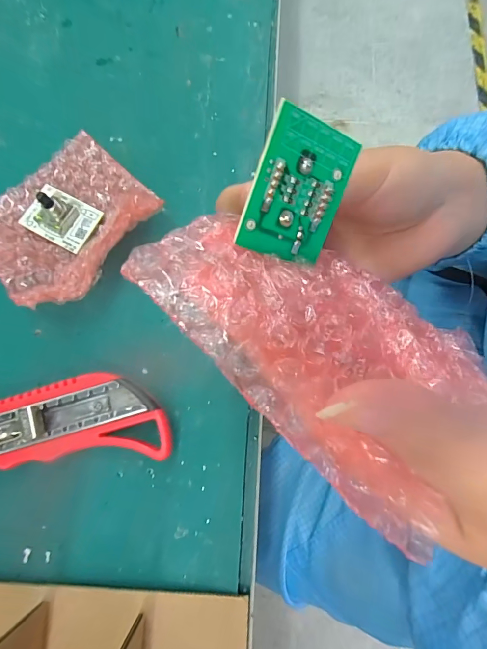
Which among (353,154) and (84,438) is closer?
(353,154)

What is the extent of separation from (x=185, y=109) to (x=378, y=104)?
47.80 inches

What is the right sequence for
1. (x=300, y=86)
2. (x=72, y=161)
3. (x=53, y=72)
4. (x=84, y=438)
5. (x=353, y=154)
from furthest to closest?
(x=300, y=86), (x=53, y=72), (x=72, y=161), (x=84, y=438), (x=353, y=154)

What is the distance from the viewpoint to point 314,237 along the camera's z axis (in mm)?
118

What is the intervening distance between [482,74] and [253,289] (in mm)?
1673

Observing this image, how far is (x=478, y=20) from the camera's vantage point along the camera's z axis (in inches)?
51.25

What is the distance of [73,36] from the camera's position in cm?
26.1

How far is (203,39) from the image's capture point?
0.262 m

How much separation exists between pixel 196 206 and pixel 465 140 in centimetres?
15.5

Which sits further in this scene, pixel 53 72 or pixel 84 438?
pixel 53 72

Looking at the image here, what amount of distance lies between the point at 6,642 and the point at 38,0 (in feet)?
1.287

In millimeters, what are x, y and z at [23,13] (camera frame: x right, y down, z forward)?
(-163, -230, 267)

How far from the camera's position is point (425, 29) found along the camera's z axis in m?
1.314

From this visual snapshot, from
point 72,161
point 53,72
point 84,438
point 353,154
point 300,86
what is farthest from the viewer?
point 300,86

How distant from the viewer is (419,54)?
49.38 inches

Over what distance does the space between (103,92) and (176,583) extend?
0.304 meters

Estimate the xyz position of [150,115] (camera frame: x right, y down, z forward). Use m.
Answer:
(-0.063, -0.143, 0.246)

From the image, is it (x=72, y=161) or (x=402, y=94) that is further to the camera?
(x=402, y=94)

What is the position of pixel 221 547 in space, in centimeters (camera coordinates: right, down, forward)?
(-1.1, 11.0, 17.7)

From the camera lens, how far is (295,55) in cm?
118.4

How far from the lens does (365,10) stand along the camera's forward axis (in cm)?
129.0

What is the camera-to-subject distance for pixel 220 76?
25.4cm

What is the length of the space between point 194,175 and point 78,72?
0.117 m
